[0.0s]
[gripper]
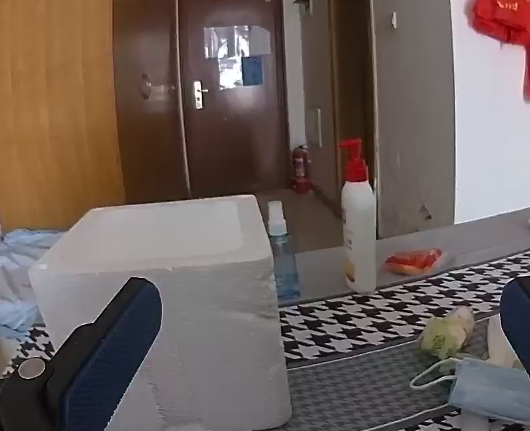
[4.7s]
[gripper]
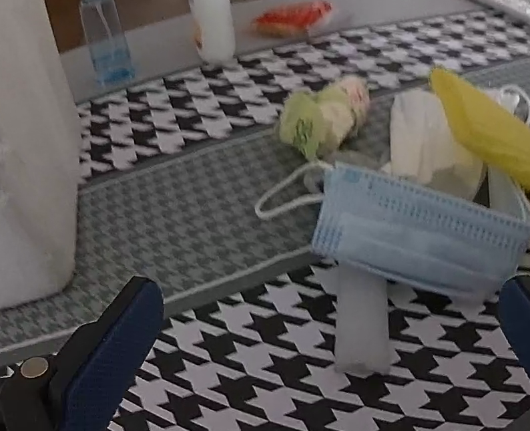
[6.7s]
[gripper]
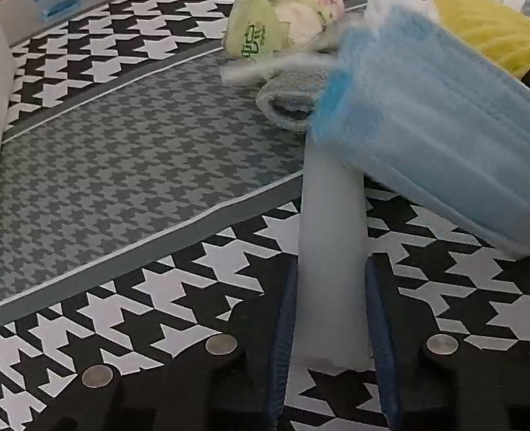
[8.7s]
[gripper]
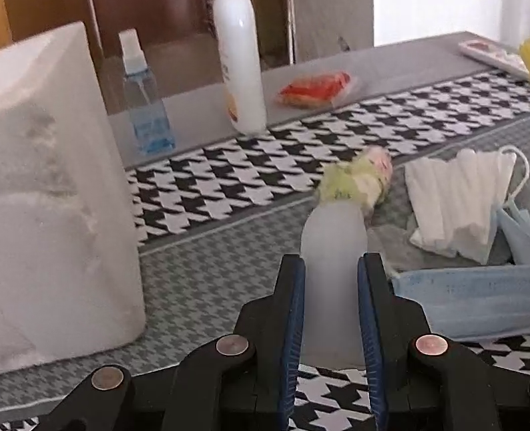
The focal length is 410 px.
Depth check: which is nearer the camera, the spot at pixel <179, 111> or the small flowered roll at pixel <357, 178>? the small flowered roll at pixel <357, 178>
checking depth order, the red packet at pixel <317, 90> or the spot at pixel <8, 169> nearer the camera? the spot at pixel <8, 169>
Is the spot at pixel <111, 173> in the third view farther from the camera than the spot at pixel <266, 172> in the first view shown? no
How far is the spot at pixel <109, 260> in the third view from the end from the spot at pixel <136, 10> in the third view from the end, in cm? 311 centimetres
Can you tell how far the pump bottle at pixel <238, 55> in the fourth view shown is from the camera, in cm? 36 centimetres
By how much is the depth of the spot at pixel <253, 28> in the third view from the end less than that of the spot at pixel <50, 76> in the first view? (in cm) 89 centimetres
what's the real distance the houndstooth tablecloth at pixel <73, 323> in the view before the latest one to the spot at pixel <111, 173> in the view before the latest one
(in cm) 7 centimetres
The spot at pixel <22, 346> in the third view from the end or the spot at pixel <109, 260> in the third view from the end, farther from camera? the spot at pixel <109, 260> in the third view from the end
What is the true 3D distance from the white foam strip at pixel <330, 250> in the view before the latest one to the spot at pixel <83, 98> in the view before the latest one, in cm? 16 centimetres
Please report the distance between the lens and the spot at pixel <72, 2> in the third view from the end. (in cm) 221 centimetres
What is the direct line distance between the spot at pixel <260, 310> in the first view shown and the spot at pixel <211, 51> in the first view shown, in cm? 375 centimetres
